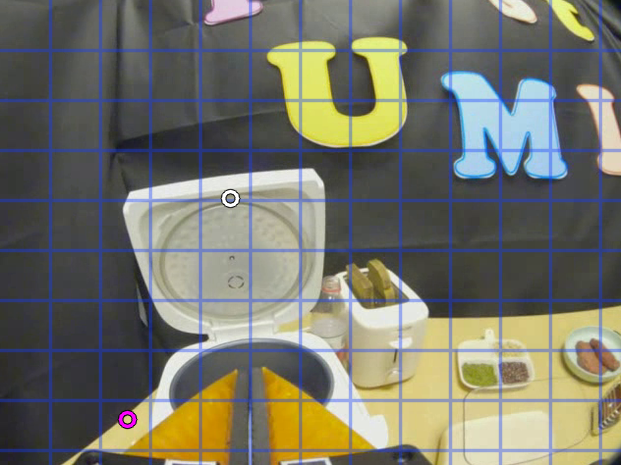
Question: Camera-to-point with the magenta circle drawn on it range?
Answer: 39.8 centimetres

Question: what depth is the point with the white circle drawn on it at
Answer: 37.7 centimetres

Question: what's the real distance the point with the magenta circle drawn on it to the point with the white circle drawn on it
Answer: 48.7 centimetres

